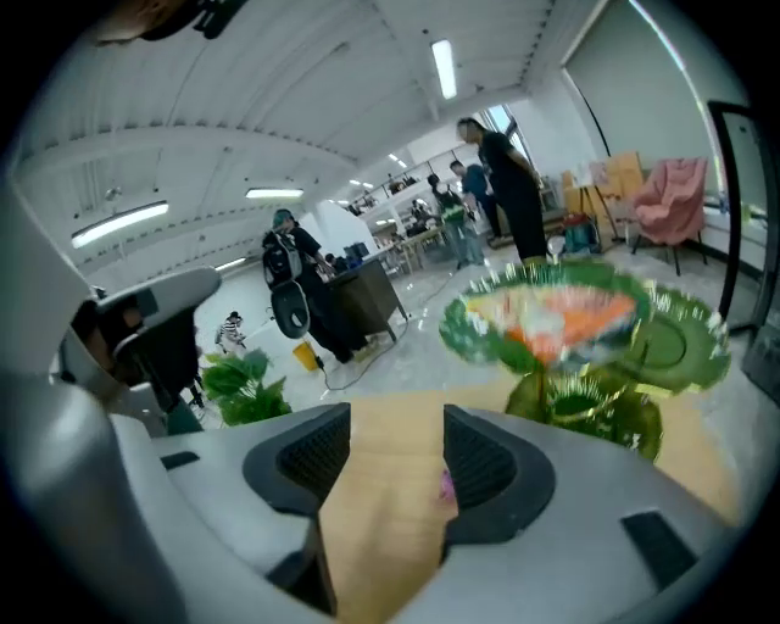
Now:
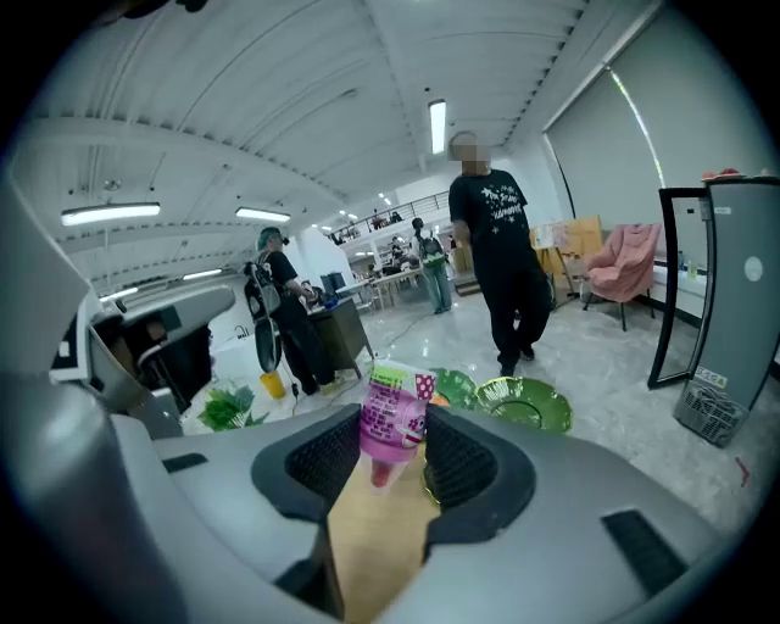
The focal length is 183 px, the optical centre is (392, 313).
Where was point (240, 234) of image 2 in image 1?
[256, 219]
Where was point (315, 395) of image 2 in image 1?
[349, 362]
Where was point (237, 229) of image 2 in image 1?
[251, 214]
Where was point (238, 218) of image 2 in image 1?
[250, 201]
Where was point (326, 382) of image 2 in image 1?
[358, 347]
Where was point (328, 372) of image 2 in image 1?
[358, 338]
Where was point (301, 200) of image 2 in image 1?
[311, 171]
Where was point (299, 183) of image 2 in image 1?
[305, 153]
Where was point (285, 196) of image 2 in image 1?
[294, 170]
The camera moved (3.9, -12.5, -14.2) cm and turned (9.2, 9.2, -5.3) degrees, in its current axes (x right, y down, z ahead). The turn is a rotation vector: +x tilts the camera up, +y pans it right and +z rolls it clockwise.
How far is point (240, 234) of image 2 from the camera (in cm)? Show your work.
Same point in image 1: (256, 219)
Lens distortion: too large to triangulate
Depth ≈ 329.0 cm
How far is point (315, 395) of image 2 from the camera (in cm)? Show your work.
Same point in image 1: (349, 362)
Lens distortion: too large to triangulate
Depth ≈ 163.9 cm
